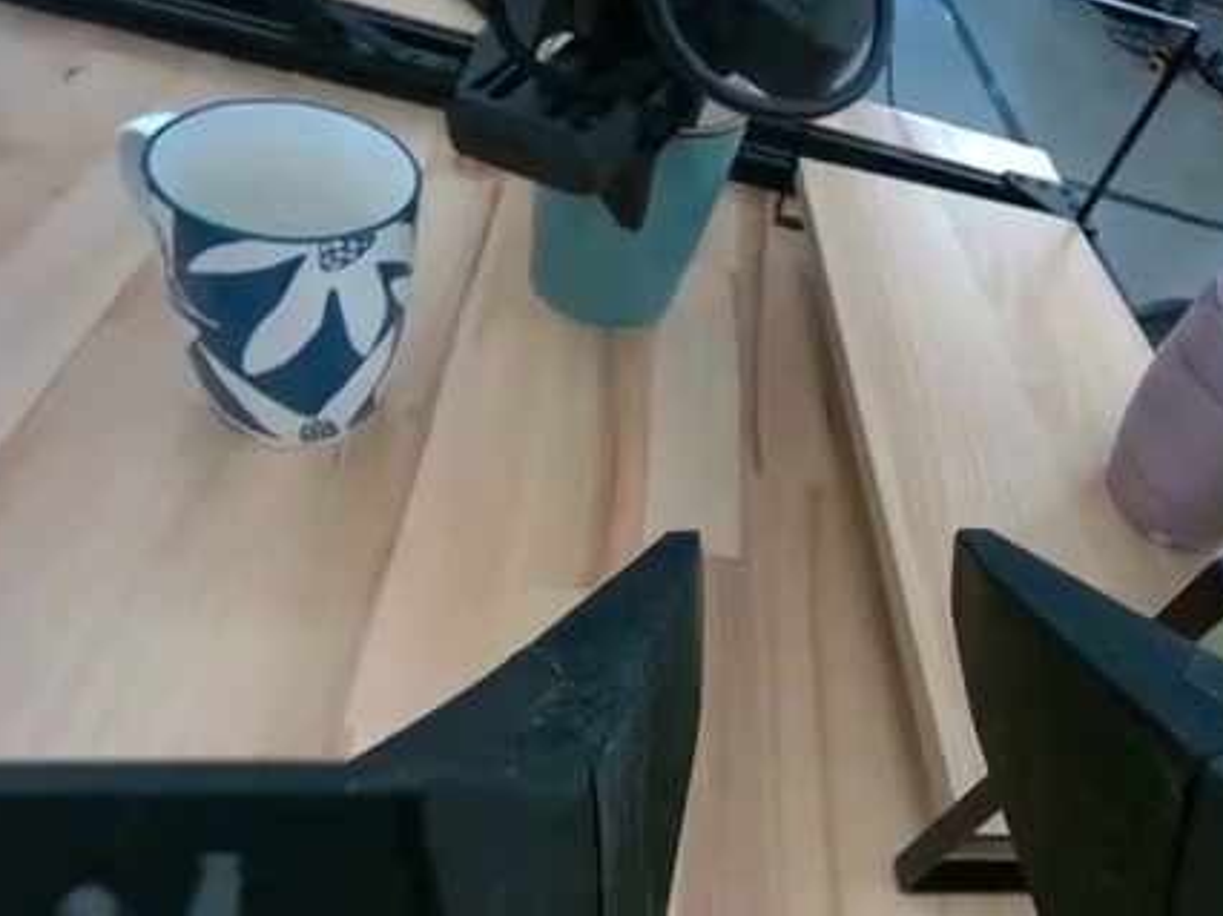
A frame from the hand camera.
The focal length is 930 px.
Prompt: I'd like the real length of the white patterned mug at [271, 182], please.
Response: approximately 12.5 cm

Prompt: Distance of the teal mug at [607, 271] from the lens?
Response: approximately 43.5 cm

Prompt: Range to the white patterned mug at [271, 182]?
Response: approximately 34.0 cm

